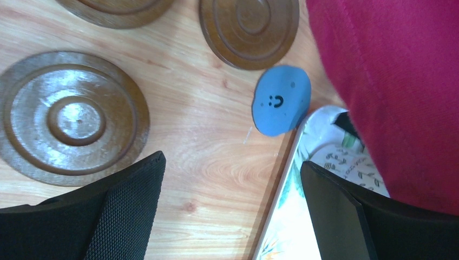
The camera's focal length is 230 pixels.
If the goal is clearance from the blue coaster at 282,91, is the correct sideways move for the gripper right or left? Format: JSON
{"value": "left"}
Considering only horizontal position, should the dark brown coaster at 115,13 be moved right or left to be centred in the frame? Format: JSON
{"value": "right"}
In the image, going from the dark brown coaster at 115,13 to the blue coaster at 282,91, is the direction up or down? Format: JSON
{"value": "down"}
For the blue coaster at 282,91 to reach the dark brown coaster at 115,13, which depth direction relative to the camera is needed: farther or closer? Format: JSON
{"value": "closer"}
